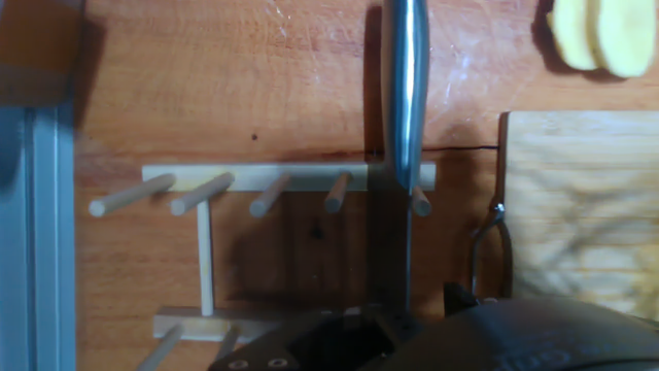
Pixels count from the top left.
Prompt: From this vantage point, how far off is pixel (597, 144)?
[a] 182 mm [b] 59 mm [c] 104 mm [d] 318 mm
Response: d

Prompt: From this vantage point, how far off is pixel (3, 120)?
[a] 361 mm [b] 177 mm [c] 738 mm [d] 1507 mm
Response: a

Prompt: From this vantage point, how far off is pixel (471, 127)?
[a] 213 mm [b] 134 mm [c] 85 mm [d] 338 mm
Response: d

